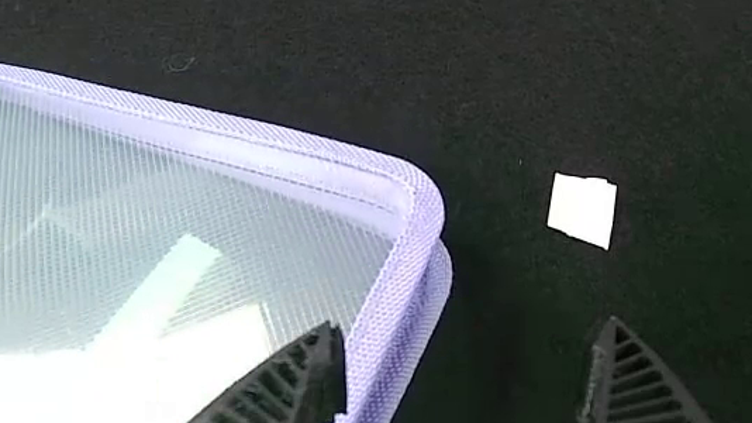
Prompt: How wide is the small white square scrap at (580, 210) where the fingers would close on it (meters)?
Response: Something like 0.020 meters.

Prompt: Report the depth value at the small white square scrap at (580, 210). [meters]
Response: 0.207 meters.

